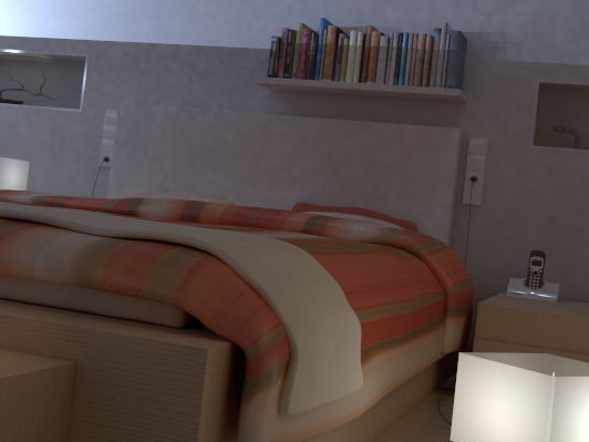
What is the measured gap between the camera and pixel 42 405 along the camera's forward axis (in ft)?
4.55

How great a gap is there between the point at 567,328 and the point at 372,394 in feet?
4.38

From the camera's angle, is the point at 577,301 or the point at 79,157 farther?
the point at 79,157

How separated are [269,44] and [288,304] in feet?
10.3

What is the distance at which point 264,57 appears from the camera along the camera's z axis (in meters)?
4.61

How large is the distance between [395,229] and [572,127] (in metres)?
1.49

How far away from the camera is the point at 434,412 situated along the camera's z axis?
307 centimetres

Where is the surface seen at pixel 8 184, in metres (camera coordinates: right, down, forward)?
(-1.34, -0.17, 4.51)

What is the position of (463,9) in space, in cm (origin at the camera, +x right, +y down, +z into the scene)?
(74, -93, 434)

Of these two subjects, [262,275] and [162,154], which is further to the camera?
[162,154]

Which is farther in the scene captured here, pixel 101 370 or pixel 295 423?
pixel 295 423

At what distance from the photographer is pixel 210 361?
4.66ft

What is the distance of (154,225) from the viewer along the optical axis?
6.46 feet

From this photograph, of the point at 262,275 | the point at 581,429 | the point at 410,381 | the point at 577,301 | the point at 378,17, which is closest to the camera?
the point at 262,275

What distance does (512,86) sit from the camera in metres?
4.27

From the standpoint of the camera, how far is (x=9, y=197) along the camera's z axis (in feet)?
12.2

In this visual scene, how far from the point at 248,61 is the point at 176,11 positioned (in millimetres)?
464

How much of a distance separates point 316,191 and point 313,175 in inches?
2.8

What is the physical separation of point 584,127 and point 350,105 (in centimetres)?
104

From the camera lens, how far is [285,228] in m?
3.38

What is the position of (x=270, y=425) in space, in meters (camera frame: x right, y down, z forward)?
(-0.04, 0.32, 1.54)

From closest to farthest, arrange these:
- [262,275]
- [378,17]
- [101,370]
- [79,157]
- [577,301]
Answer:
[101,370], [262,275], [577,301], [378,17], [79,157]

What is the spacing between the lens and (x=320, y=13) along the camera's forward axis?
4.53 metres
